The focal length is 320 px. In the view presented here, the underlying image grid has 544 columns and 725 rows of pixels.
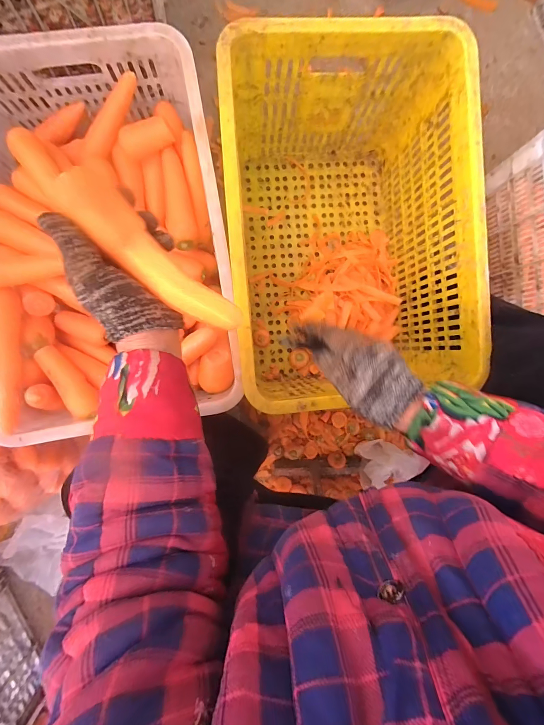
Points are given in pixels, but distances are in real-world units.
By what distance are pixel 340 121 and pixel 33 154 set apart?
0.519 metres

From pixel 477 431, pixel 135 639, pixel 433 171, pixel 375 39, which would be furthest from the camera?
pixel 433 171

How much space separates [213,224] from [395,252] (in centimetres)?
45.5

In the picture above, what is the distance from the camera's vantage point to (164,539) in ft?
0.780

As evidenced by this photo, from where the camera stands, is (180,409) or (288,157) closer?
(180,409)

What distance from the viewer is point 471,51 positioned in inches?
17.47

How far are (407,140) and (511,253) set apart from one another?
295 mm

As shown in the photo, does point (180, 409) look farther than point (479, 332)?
No

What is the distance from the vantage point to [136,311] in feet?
0.840

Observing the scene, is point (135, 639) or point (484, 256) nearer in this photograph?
point (135, 639)

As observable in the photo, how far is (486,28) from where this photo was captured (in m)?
0.755

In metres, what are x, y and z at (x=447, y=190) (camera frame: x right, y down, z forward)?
(0.278, -0.274, 0.510)

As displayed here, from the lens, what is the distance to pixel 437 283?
1.840ft

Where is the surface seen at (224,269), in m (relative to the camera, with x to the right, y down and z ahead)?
(-0.066, -0.128, 0.443)

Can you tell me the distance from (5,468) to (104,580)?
38.6 cm

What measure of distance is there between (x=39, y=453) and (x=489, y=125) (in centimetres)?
116.3

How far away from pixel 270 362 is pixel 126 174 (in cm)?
43.7

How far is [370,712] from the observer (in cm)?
13.4

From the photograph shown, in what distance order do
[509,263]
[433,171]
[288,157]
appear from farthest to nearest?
[288,157] > [509,263] > [433,171]

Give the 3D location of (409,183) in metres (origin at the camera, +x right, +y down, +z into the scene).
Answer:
(0.266, -0.346, 0.622)

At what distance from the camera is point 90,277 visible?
0.795 feet

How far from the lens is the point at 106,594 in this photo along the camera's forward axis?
0.678 feet

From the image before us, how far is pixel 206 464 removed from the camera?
28.3 cm
